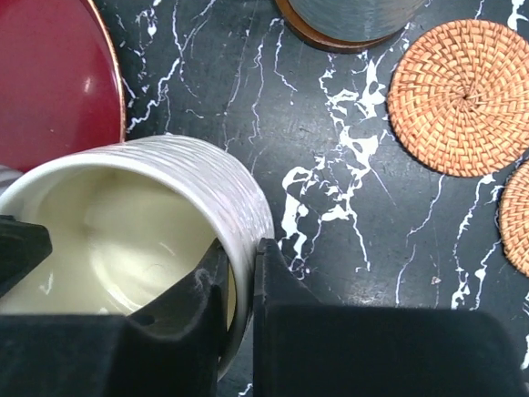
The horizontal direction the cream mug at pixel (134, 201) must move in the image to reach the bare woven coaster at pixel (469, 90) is right.
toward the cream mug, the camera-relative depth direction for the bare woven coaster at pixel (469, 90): closer
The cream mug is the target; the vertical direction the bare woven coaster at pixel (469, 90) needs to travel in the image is down.
